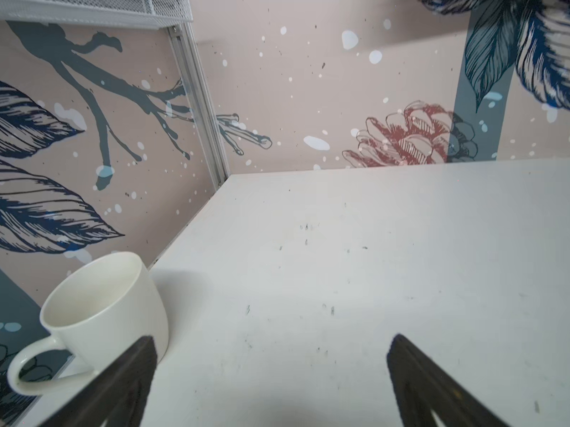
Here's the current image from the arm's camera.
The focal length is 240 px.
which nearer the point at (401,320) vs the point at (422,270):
point at (401,320)
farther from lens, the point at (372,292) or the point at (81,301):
point at (372,292)
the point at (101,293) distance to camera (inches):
9
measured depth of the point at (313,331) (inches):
10
